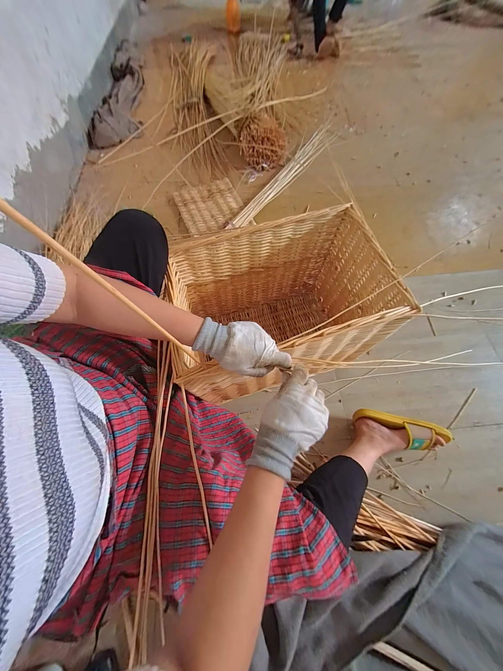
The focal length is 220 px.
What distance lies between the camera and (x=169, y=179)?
47.48 inches

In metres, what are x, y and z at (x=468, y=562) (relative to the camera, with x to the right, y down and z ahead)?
(0.515, 0.538, 0.531)

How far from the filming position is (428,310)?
2.904ft

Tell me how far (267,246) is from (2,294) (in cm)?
55.7

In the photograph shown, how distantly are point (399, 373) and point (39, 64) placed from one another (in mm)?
2096

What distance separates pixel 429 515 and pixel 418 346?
515mm

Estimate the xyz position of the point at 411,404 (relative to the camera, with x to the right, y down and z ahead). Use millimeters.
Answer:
(537, 230, 753)

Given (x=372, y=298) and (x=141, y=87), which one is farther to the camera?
(x=141, y=87)

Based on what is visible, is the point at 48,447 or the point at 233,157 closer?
the point at 48,447

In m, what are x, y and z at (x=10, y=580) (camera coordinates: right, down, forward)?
(-0.162, 0.165, 0.151)

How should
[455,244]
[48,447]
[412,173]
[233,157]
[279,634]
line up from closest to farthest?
[48,447]
[279,634]
[455,244]
[412,173]
[233,157]

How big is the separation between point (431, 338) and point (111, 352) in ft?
3.351

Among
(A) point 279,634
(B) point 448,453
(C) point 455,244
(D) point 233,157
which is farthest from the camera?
(D) point 233,157

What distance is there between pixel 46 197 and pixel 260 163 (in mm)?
1082

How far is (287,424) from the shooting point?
316mm

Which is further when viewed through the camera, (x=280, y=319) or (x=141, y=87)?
(x=141, y=87)

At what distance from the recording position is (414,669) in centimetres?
48.2

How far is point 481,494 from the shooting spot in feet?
2.085

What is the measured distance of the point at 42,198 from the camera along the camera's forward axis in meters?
1.035

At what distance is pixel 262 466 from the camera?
0.298 meters

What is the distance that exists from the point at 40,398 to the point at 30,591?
0.467ft

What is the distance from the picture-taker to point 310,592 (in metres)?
0.318

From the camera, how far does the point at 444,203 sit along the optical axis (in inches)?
43.65
